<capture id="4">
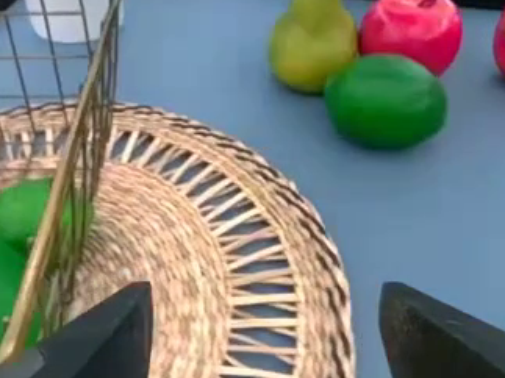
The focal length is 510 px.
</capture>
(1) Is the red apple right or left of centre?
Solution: right
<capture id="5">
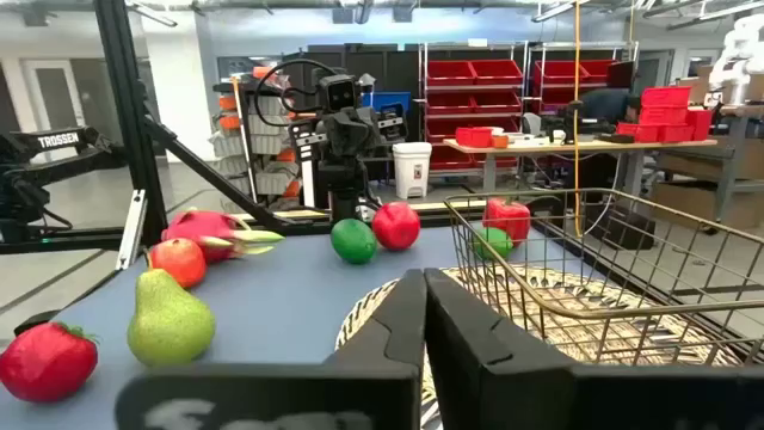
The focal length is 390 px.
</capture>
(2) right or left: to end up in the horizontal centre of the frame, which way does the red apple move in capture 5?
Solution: right
